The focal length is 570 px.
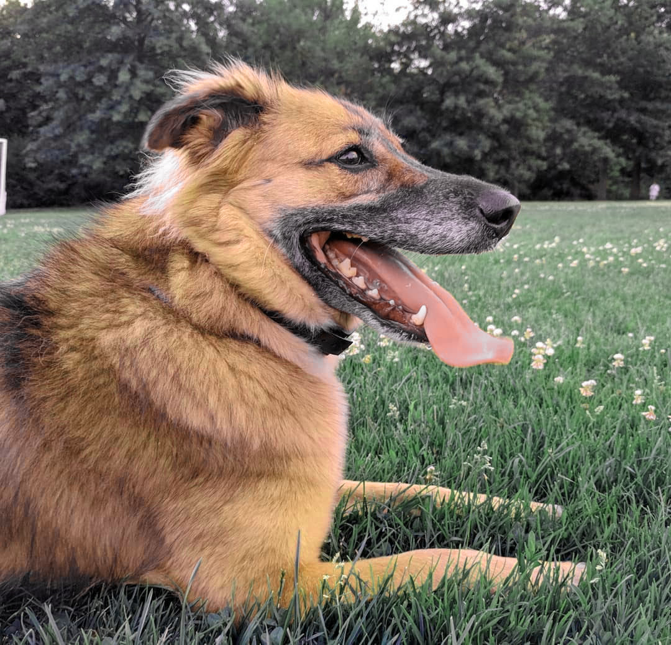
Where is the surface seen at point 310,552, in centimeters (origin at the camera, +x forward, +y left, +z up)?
(184, 8, -74)

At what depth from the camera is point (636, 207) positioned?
2614cm

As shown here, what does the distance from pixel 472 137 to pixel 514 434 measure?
37567 millimetres

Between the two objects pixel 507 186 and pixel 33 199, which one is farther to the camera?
pixel 507 186

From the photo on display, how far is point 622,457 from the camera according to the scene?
2670 mm

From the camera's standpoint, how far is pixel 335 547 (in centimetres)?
212

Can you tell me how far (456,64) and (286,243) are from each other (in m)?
39.0

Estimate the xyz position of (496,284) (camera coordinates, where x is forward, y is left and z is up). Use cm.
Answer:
(669, -188, 45)

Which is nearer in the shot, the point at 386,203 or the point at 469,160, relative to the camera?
the point at 386,203

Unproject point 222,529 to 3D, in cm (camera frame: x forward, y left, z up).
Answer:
(175, 34, -63)

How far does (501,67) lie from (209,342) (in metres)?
41.8

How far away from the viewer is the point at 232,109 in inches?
88.4

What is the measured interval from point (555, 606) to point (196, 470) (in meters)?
1.19

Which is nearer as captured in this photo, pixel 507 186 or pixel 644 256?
pixel 644 256

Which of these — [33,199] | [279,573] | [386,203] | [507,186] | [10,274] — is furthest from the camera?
[507,186]

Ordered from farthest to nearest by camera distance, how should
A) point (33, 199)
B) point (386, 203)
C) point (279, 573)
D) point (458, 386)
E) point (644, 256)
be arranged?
point (33, 199) > point (644, 256) > point (458, 386) > point (386, 203) > point (279, 573)

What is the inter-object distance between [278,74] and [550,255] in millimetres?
7618

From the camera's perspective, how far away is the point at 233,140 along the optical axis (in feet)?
7.20

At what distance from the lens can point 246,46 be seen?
115ft

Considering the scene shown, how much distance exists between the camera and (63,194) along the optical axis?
3509 cm

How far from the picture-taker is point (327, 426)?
6.89 ft

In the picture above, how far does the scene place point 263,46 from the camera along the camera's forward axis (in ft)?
119

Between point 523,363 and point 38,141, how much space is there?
34.5 meters
